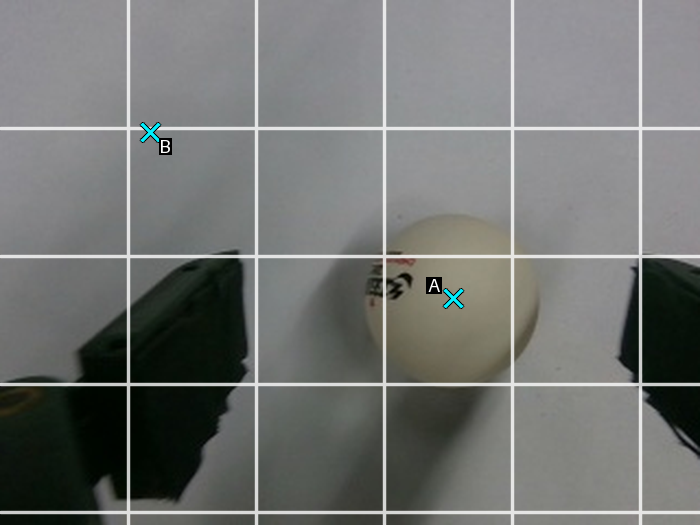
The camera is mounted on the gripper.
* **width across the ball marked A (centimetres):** 4
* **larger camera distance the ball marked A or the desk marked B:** desk
